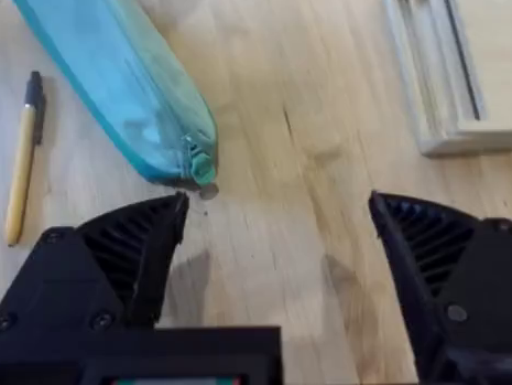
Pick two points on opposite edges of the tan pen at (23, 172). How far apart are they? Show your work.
Real size ≈ 14.9 cm
Edges: (13, 245), (39, 72)
Apparent size = sqrt((39 - 13)^2 + (245 - 72)^2) = 175 px
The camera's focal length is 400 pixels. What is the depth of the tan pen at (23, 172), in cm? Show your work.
Distance from the camera = focal length * real size / apparent size = 400 * 14.9 / 175 = 34.1 cm
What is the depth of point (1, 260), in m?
0.312
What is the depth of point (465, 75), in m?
0.382
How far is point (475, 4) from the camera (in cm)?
39.4
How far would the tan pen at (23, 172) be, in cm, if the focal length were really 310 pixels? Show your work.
Distance from the camera = focal length * real size / apparent size = 310 * 14.9 / 175 = 26.4 cm
